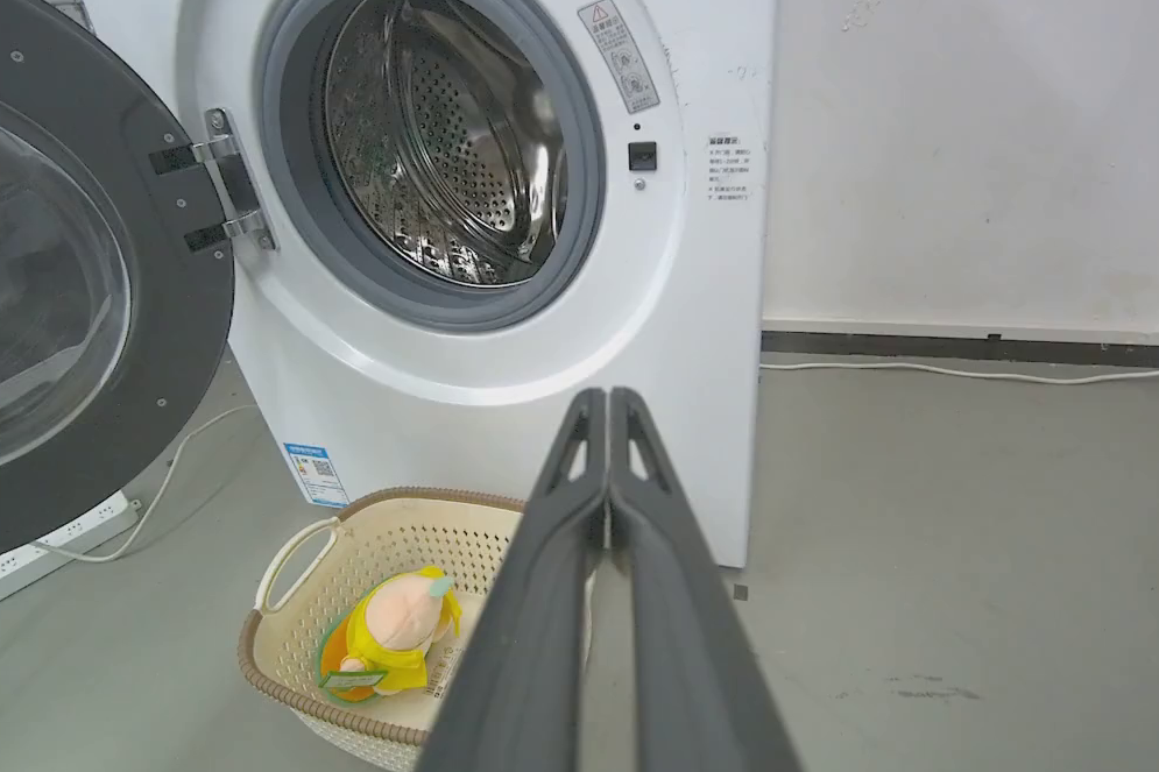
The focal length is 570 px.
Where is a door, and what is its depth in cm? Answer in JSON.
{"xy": [4, 297], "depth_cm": 41.3}
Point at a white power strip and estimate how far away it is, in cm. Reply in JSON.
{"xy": [39, 560], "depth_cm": 79.2}
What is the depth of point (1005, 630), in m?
0.58
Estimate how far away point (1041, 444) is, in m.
0.81
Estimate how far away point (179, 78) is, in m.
0.52
